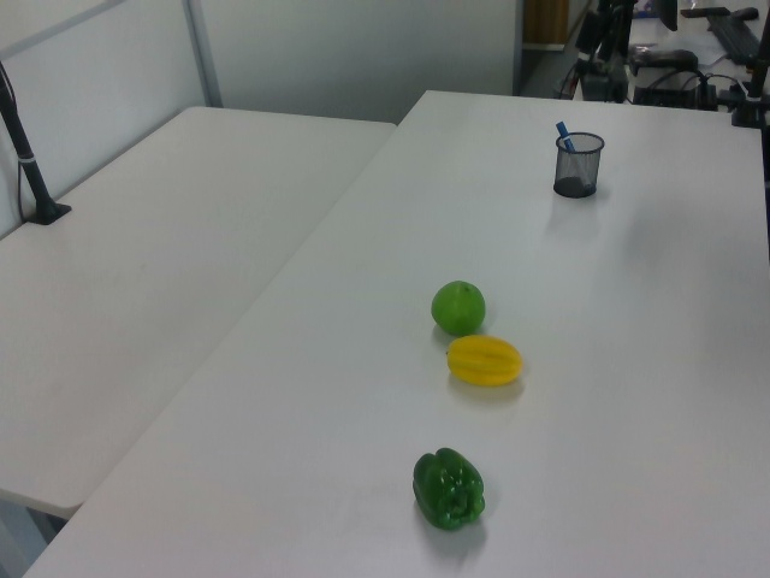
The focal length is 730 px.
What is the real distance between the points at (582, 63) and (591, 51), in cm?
3.3
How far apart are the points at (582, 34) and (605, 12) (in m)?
0.047
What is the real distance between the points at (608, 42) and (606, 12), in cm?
10.9
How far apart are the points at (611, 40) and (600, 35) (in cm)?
8.9
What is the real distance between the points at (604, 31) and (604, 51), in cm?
9.8
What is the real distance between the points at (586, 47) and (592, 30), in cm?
2.7
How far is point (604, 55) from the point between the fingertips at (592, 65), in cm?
4.3
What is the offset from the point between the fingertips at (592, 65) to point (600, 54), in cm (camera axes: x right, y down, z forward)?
2.2, -2.7, 2.7
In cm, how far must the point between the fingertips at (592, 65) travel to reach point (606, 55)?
4.4
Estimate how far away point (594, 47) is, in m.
1.161
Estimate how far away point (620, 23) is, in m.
1.187
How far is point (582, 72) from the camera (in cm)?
119.0
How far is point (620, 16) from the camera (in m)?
1.174
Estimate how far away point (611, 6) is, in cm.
113.7
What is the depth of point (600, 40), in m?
1.160
